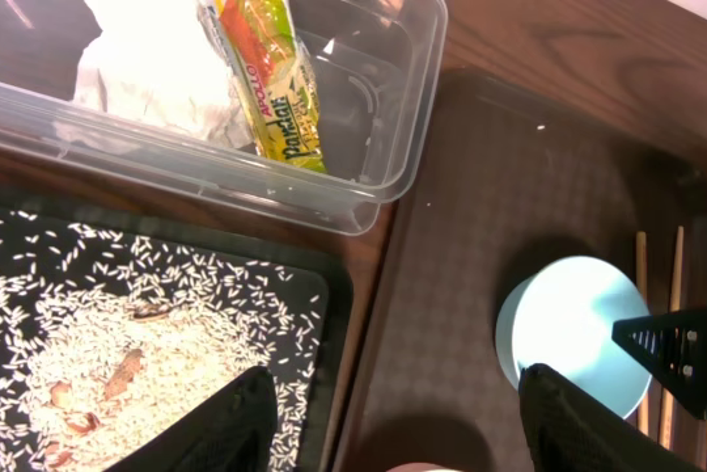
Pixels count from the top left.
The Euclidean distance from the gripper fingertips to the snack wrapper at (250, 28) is 24 cm.
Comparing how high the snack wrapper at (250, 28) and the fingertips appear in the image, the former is higher.
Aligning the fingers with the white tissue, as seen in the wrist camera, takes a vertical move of 5 cm up.
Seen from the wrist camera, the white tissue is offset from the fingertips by 16 cm to the left.
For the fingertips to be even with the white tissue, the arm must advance 22 cm.
